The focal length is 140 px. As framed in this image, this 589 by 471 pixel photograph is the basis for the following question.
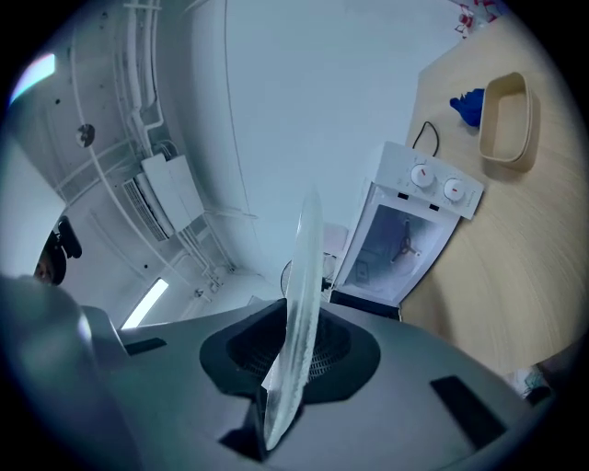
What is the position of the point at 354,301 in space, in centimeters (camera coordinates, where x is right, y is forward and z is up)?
(19.2, 38.6, -21.4)

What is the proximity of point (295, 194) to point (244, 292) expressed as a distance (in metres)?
2.551

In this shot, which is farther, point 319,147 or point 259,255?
point 259,255

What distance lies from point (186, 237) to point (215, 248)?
0.783m

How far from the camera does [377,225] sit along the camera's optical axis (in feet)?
1.811

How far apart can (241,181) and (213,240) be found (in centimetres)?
164.5

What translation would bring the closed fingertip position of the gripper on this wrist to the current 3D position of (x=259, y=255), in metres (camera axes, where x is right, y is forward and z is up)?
(-0.583, 2.224, -0.335)

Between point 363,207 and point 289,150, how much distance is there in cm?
96.6

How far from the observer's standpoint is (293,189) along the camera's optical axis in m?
1.264

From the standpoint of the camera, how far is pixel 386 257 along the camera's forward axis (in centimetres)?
51.7

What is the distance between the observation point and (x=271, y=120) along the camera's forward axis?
89.8 cm

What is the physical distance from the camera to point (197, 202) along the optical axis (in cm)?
166.2

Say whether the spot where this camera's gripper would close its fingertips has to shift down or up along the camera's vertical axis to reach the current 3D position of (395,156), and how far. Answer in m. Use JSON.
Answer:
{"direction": "up", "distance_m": 0.189}

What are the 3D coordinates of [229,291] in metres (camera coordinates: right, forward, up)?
(-1.438, 2.837, -1.321)

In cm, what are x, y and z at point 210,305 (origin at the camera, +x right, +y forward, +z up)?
(-182.9, 258.2, -161.4)

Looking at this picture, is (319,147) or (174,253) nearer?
(319,147)

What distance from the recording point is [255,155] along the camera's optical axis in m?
1.161

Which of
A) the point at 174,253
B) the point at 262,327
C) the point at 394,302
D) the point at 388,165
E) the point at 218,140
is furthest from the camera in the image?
the point at 174,253

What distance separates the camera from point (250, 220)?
178.2 cm

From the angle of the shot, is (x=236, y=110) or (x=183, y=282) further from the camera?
(x=183, y=282)

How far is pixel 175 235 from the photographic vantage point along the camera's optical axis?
1.855m

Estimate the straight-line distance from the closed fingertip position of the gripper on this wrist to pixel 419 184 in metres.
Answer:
0.295

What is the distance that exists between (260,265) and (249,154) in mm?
1975

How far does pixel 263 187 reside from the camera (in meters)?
1.372

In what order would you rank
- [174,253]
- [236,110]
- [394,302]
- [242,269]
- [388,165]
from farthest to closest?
[242,269]
[174,253]
[236,110]
[394,302]
[388,165]

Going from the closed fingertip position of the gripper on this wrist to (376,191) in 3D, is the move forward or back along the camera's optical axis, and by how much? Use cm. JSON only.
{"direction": "forward", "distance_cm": 15.7}

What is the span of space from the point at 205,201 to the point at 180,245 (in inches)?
34.46
